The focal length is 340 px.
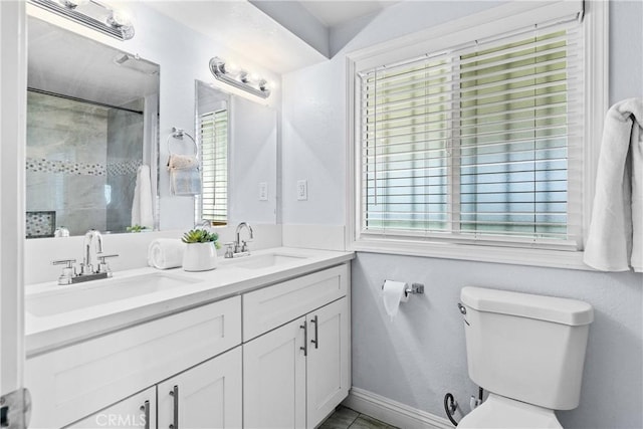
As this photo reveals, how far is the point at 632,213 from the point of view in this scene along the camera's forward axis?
3.93 feet

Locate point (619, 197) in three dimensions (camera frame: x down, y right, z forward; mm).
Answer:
(-61, 1059, 1192)

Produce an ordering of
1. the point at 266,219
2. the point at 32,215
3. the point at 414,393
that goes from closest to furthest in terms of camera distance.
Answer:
the point at 32,215 < the point at 414,393 < the point at 266,219

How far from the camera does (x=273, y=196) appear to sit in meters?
2.19

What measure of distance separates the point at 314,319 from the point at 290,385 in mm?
295

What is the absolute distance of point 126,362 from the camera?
2.89 feet

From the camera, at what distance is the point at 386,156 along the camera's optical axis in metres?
1.88

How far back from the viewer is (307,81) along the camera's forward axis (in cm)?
213

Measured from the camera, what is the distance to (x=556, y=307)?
1.26 meters

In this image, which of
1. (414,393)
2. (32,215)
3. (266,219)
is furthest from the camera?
(266,219)

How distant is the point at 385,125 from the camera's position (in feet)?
6.17

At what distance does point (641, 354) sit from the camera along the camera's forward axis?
1.25 meters

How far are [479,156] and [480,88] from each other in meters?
0.32

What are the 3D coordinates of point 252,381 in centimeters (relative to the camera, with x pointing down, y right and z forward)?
(62, -26, 125)

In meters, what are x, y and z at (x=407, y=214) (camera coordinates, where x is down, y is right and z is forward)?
(0.00, 0.46, 1.81)

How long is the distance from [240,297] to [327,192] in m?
0.99

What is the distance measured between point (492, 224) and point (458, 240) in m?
0.17

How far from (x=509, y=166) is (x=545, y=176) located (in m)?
0.14

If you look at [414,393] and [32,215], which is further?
[414,393]

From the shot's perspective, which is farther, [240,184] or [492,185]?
[240,184]

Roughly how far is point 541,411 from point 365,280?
3.06 feet

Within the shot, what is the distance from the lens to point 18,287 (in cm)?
39

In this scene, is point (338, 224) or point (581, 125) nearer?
point (581, 125)
